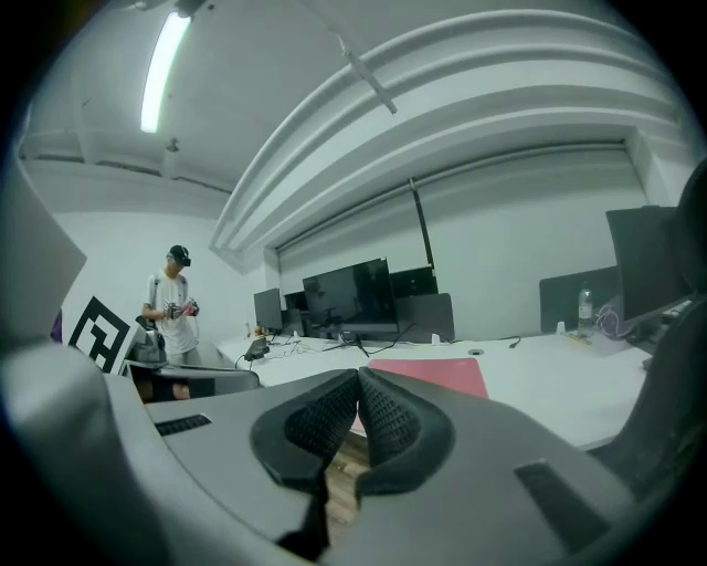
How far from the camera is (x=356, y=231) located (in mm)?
1416

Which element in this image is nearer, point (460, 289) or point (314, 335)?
point (460, 289)

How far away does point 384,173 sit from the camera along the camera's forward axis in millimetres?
987

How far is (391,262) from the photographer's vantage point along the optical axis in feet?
4.05

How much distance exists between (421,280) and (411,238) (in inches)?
12.00

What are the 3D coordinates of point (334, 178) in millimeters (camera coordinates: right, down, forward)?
(-169, -873, 1247)

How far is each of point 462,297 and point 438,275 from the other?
209mm

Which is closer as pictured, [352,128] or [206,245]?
[352,128]

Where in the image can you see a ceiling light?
(166, 66)

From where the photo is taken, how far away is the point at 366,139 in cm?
92.3

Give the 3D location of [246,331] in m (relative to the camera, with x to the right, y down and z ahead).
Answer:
(-1.336, 0.580, 1.838)

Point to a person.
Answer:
(170, 301)

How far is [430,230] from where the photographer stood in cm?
104.8

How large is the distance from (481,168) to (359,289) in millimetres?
1108

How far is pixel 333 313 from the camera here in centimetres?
100.4

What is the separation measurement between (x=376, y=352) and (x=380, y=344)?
0.368 feet

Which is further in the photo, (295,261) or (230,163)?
(230,163)

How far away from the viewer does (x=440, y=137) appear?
0.74m

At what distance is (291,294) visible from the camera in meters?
2.05
